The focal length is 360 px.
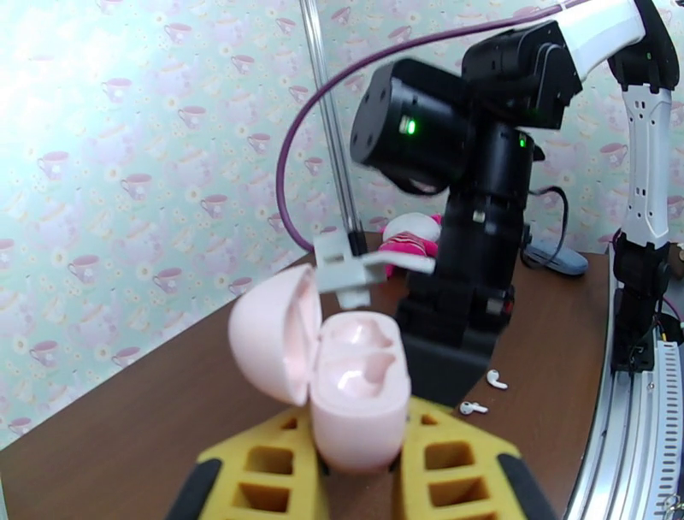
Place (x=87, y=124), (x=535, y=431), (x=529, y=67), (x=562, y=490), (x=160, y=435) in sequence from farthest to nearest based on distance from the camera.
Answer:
(x=87, y=124), (x=160, y=435), (x=535, y=431), (x=562, y=490), (x=529, y=67)

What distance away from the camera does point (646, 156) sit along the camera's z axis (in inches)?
11.57

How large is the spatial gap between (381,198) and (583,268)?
600 mm

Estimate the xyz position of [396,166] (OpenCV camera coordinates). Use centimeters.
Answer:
(2.5, -4.3, 19.9)

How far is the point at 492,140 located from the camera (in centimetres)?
20.6

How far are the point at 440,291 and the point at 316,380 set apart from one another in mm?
147

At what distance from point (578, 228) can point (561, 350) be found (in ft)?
1.301

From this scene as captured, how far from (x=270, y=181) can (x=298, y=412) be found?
0.839 meters

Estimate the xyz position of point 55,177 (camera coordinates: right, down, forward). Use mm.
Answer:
(-538, -120, 462)

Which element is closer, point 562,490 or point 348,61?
point 562,490

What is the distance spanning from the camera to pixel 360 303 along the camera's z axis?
257 mm

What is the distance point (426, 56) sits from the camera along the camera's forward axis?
0.784m

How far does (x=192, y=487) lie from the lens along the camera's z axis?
4.9 cm

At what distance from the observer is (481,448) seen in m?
0.060

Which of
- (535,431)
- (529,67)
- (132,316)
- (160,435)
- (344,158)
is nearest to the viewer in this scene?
(529,67)

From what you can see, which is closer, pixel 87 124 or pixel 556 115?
pixel 556 115

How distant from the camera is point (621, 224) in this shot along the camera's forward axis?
0.611 metres

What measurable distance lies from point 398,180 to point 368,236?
74.8 centimetres

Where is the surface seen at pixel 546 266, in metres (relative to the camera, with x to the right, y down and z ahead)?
(0.372, 0.043, 0.614)

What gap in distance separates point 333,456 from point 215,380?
516 millimetres

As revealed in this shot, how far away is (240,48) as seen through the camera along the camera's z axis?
770 millimetres

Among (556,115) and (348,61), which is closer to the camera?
(556,115)

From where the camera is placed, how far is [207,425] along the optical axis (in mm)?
410
